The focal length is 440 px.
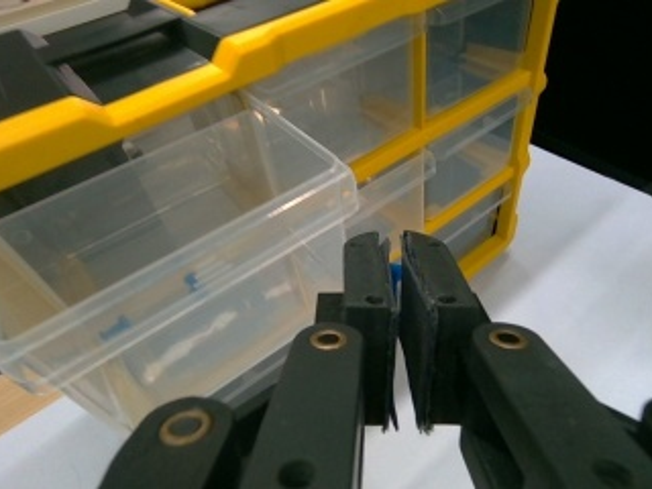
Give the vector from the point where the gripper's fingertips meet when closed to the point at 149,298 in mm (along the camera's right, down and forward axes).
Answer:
(-66, 8, 17)

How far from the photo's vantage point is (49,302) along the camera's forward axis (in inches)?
7.07

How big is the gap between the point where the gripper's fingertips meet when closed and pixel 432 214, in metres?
0.272

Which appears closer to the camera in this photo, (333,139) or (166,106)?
(166,106)

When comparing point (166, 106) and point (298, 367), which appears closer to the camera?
point (298, 367)

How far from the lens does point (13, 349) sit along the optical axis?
0.118 metres

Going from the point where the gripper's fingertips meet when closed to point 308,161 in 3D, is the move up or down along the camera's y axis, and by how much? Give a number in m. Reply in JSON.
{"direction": "up", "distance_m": 0.040}

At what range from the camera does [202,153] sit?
19.9 centimetres

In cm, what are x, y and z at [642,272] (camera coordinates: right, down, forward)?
(33.1, 2.9, 44.4)

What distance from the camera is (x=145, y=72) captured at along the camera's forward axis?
20.8 centimetres

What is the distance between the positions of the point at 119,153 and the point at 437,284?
0.159 meters

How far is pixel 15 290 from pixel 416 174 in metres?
0.237

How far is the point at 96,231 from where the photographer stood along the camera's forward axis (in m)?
0.191

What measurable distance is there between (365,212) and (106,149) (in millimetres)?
156

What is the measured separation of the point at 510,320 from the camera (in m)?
0.430

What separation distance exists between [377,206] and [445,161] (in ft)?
0.285

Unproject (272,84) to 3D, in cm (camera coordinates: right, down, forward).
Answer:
(-2.5, -7.6, 21.1)

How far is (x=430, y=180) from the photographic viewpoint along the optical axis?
0.344 m

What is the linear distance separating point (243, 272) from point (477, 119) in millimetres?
259

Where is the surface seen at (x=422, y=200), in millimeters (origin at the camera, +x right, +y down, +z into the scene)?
(76, -34, 345)

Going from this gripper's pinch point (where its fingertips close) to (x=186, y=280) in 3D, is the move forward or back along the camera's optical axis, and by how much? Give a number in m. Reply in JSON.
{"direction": "forward", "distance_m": 0.021}

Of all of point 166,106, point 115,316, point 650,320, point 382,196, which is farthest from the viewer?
point 650,320

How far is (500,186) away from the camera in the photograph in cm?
41.3

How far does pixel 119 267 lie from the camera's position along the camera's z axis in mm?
210

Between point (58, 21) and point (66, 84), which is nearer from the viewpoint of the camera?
point (66, 84)

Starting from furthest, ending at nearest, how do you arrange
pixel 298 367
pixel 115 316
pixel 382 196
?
1. pixel 382 196
2. pixel 115 316
3. pixel 298 367
